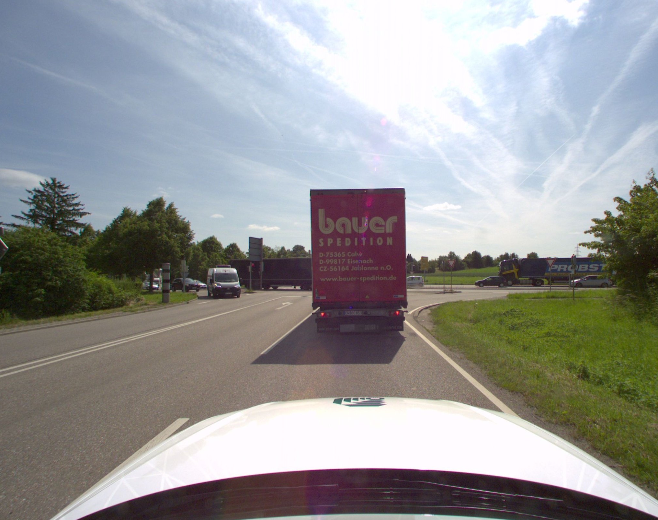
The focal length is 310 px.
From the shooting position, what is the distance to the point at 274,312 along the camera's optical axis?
14.6 m

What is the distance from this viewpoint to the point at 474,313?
44.9 ft

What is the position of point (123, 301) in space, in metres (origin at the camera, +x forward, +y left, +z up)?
(20.88, 12.84, -2.64)

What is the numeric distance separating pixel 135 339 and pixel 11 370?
2782 mm

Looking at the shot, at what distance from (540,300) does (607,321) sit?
1016 cm

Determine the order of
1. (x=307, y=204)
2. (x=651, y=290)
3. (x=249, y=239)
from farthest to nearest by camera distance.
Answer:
1. (x=249, y=239)
2. (x=651, y=290)
3. (x=307, y=204)

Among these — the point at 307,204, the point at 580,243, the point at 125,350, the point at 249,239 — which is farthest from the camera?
the point at 249,239

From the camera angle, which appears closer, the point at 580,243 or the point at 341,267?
the point at 341,267

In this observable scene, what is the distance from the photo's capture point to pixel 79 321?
12114 millimetres

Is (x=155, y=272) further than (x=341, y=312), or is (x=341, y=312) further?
(x=155, y=272)

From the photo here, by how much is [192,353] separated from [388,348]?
411cm

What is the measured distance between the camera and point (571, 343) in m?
7.50

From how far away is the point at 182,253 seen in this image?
113 ft

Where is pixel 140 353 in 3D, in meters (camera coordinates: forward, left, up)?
(6.81, 3.90, -1.94)

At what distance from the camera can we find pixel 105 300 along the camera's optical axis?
20.1 metres

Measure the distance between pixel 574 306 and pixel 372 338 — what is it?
12.9 metres

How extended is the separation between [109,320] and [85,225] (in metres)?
50.2

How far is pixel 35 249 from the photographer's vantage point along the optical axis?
1722 cm

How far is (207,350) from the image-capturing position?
6938mm

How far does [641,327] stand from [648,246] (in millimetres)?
4191

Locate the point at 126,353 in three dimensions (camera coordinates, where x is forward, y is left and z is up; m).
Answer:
(6.88, 4.23, -1.96)

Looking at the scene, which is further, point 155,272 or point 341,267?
point 155,272

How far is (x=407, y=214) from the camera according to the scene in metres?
8.19
